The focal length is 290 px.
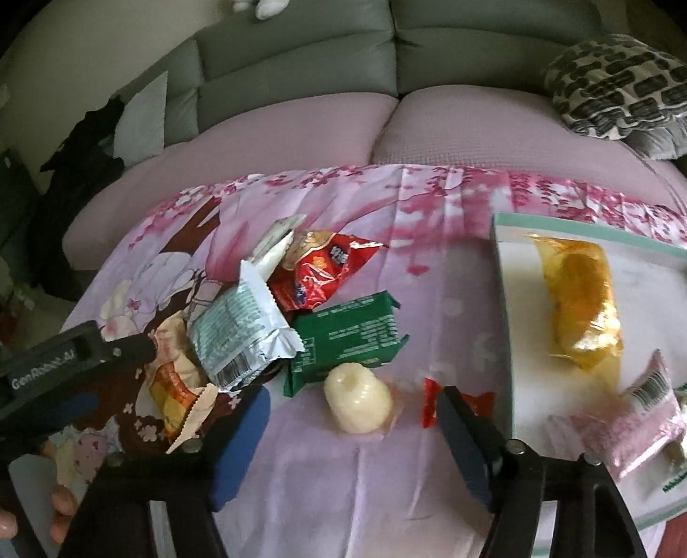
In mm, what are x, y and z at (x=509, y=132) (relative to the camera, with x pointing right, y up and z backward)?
(265, 248, -372)

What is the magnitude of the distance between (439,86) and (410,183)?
627 millimetres

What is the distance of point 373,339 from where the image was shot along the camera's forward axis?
0.538ft

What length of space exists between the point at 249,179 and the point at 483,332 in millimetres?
389

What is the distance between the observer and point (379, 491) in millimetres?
124

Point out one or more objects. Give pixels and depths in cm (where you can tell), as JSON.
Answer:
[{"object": "white tray", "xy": [511, 309]}, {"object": "silver-green packet", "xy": [242, 342], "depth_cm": 16.0}, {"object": "yellow snack", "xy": [580, 299], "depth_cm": 12.7}, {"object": "pink cartoon cloth", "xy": [392, 473], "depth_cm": 13.0}, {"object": "orange chip bag", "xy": [177, 384], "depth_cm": 15.5}, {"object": "red packet", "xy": [317, 271], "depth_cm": 19.5}]

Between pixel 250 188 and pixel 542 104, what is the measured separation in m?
0.62

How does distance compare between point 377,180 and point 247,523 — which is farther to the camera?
point 377,180

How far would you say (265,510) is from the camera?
0.413 ft

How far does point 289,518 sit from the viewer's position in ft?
0.40

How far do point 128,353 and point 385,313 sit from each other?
152 mm

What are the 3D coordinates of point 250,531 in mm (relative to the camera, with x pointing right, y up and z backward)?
(-58, -148, -116)

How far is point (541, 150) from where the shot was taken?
32.6 cm

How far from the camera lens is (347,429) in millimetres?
148

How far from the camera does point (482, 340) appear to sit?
0.560ft

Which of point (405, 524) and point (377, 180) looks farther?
point (377, 180)

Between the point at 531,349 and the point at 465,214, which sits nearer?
the point at 531,349

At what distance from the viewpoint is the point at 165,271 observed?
0.29 metres
